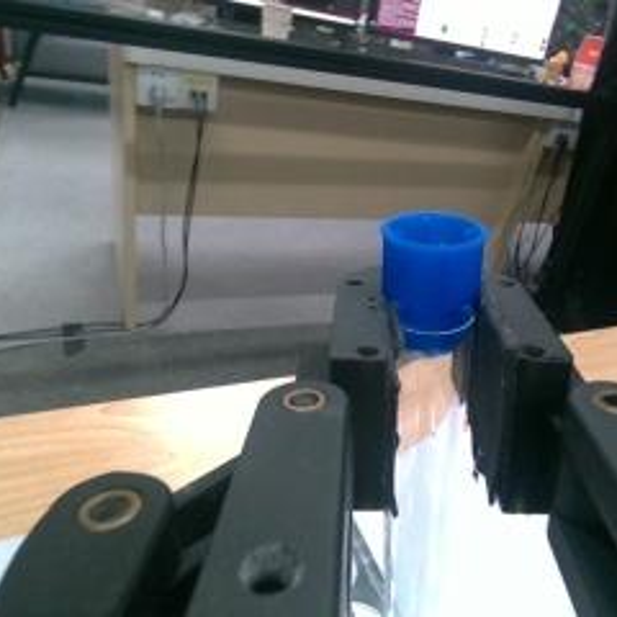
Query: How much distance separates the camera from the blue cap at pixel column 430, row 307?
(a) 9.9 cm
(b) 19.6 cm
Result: a
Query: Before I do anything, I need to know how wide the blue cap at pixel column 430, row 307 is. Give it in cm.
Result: 1.7 cm
